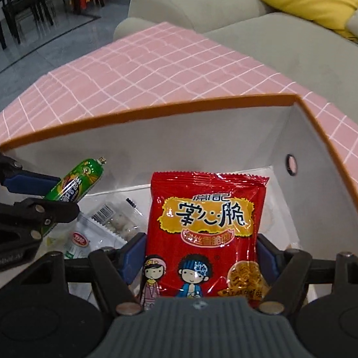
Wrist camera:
camera depth of the red snack bag at <205, 232>: 13.0 centimetres
camera depth of the sausage at <78, 183>: 18.5 centimetres
camera depth of the grey-green sofa at <318, 68>: 41.1 centimetres
camera depth of the spot at <291, 21>: 55.4 centimetres
camera depth of the spot at <70, 173>: 18.8 centimetres
